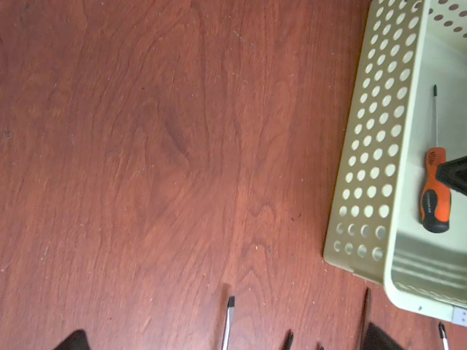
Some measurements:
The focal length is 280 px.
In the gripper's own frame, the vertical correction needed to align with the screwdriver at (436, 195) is 5.8 cm down.
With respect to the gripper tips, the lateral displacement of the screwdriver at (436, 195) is 20.9 cm to the right.
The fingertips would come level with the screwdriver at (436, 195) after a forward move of 18.1 cm.
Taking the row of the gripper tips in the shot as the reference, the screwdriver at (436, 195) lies above it.
